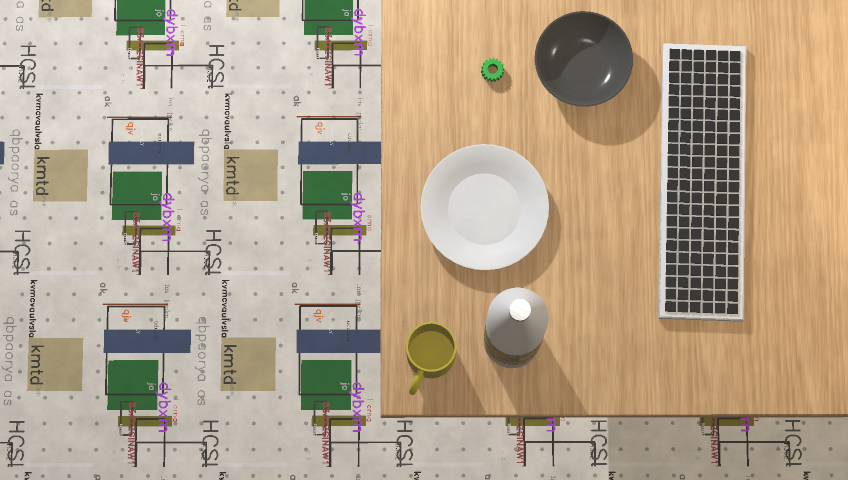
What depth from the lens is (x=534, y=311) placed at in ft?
10.52

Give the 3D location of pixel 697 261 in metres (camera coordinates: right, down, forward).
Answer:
(0.420, 0.033, 3.479)

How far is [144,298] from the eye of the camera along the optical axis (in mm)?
4229

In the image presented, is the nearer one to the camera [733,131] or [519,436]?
[733,131]

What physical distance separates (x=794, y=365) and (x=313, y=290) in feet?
3.58

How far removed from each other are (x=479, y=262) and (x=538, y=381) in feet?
0.67

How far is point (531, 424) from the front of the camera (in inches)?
164.79

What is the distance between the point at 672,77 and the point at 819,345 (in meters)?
0.47

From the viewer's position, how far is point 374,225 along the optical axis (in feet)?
13.95

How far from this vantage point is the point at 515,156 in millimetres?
3505

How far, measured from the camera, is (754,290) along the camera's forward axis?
3.49 meters

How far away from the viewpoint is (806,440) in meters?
4.18

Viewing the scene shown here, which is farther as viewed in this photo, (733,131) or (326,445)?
(326,445)

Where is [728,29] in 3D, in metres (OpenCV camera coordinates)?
(0.479, -0.331, 3.562)

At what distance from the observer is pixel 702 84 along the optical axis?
3.53 meters

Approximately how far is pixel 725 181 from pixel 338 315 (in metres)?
0.98

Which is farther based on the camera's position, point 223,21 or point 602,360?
point 223,21
